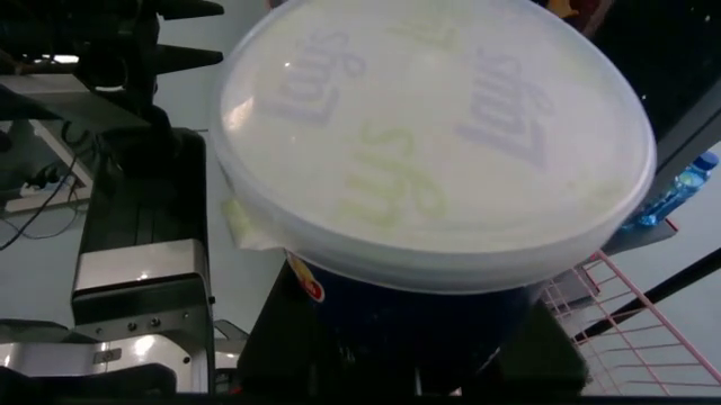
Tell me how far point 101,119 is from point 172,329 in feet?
0.819

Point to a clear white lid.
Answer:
(434, 134)

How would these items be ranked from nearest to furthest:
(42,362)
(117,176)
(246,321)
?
(42,362) < (117,176) < (246,321)

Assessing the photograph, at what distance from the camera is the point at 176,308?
42.6 cm

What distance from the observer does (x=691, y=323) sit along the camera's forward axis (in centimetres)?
128.8

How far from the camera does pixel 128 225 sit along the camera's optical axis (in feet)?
1.503

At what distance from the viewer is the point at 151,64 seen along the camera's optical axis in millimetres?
394

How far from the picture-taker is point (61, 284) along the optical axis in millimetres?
1235

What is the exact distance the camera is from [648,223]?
789 mm

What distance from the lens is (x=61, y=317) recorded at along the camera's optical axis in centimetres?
117.0

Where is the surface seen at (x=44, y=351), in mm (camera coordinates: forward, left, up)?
(367, 313, -150)

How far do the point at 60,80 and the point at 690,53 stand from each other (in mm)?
665

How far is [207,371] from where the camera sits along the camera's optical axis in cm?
40.4

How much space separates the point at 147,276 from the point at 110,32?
0.260m

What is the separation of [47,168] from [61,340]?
1.423 m

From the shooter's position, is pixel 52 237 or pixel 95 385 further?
pixel 52 237

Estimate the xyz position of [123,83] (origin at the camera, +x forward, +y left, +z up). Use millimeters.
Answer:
(390, 250, 124)

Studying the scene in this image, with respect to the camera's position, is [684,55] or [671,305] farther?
[671,305]
